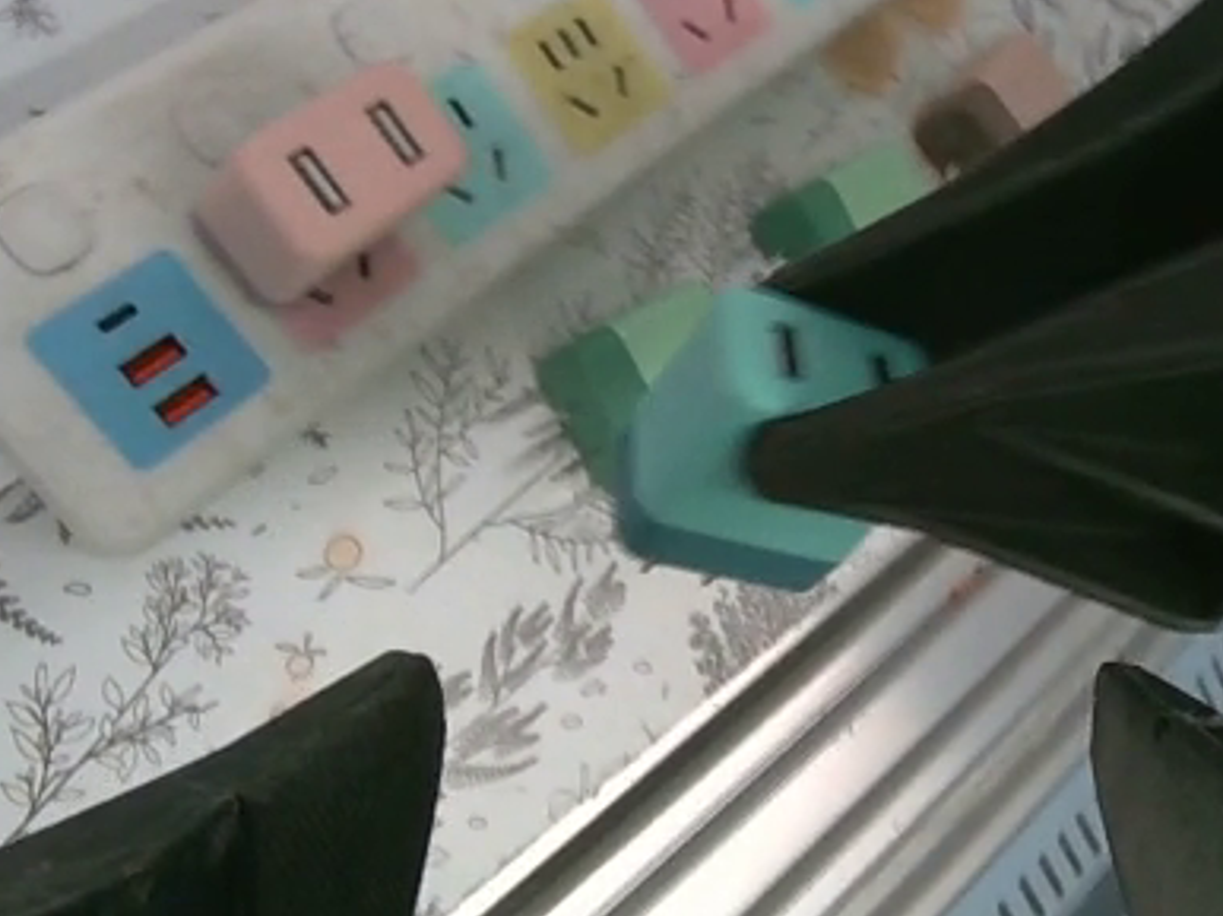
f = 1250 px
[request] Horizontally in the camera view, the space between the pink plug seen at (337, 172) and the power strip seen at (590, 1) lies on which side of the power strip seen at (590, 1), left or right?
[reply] left
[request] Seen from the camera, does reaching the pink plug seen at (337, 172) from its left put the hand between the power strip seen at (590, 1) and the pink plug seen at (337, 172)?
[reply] no
